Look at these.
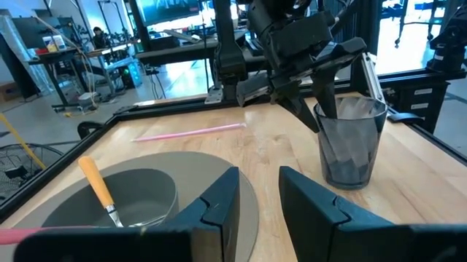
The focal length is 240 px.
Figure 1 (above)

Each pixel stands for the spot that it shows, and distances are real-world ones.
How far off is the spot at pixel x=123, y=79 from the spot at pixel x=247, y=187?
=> 4667 millimeters
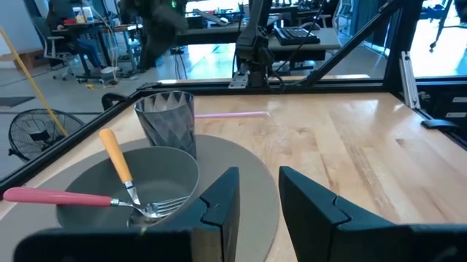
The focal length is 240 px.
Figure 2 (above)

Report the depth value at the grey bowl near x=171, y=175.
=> 365 millimeters
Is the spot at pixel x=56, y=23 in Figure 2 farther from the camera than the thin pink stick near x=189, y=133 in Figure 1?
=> yes
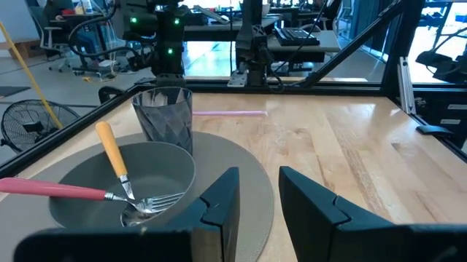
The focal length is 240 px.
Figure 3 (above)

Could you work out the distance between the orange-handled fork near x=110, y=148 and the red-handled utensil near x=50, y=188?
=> 91 millimeters
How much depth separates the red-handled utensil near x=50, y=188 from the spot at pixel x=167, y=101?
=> 180 millimeters
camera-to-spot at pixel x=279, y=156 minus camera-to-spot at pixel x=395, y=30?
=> -176 millimeters
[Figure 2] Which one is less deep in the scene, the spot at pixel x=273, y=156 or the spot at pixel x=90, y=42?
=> the spot at pixel x=273, y=156
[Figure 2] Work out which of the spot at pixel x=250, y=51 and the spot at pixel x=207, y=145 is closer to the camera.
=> the spot at pixel x=207, y=145
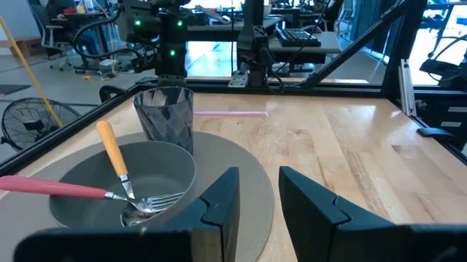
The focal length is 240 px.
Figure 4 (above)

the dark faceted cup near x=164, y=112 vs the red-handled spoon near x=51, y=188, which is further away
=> the dark faceted cup
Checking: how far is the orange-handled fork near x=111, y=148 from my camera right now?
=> 333 millimeters
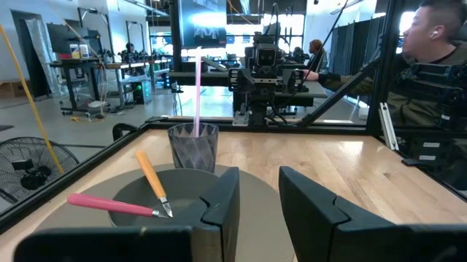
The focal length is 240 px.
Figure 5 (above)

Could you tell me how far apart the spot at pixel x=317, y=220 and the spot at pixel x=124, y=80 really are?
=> 4728 millimeters
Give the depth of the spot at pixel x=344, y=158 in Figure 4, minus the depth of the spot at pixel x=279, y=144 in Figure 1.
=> -82 millimeters
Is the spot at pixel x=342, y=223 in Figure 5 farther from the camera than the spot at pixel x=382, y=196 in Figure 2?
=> no
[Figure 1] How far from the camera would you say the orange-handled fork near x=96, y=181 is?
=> 332 millimeters
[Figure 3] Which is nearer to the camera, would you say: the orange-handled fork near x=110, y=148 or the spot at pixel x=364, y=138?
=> the orange-handled fork near x=110, y=148
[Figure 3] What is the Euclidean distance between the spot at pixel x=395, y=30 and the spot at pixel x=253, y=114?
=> 433 millimeters
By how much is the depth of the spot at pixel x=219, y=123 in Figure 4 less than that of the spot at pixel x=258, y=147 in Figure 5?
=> 104 millimeters
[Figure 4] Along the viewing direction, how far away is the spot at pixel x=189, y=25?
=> 1140 millimeters
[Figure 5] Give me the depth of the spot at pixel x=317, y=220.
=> 67 millimeters
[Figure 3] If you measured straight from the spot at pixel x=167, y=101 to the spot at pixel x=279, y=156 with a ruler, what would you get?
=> 230 millimeters
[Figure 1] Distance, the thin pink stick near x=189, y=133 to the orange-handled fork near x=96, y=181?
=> 299 millimeters
